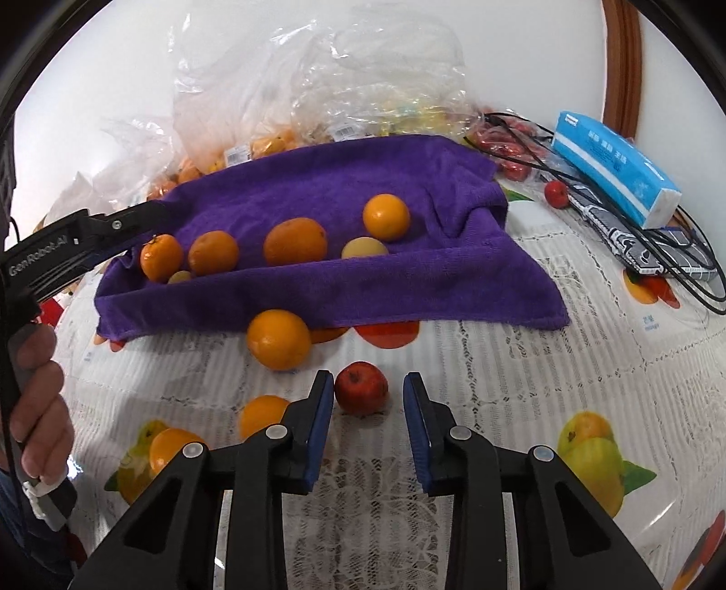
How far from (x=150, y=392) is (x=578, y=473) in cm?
25.9

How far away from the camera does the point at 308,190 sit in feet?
0.87

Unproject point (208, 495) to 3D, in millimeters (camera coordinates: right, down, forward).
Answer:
(-41, 48, 51)

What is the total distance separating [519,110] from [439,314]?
0.46m

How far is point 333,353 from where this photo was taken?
0.497 ft

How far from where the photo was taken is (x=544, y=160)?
225mm

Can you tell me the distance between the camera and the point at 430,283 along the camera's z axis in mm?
138

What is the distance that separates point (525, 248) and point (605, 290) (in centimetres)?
7.1

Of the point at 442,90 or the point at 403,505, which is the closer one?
the point at 403,505

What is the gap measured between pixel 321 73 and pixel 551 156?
268 mm

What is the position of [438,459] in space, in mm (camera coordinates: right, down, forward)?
(18, 39, 63)

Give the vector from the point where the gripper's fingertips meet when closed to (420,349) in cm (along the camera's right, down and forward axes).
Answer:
(2.6, -1.5, 1.7)

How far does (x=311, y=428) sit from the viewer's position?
7.5 centimetres

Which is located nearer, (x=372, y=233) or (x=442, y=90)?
(x=372, y=233)

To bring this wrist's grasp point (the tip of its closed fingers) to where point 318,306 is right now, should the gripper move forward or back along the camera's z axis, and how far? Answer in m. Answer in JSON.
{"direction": "forward", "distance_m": 0.022}

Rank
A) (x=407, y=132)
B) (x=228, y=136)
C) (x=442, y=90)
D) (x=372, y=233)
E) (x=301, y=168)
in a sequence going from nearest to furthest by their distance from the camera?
(x=372, y=233) → (x=442, y=90) → (x=407, y=132) → (x=301, y=168) → (x=228, y=136)

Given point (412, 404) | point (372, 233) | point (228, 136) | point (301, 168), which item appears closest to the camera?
point (412, 404)

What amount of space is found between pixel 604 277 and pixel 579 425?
0.389 ft

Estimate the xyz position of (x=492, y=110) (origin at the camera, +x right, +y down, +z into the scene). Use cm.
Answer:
(17.5, -27.9, 29.2)

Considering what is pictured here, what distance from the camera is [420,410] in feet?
0.27

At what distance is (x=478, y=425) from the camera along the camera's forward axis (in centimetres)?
11.6

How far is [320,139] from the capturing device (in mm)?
292

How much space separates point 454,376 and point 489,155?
241 mm

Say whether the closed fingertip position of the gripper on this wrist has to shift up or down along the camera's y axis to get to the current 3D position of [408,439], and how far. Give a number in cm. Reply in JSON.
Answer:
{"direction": "down", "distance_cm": 2.3}

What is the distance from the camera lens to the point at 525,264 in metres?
0.13

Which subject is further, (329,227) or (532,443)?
(329,227)

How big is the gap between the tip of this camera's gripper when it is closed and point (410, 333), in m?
0.04
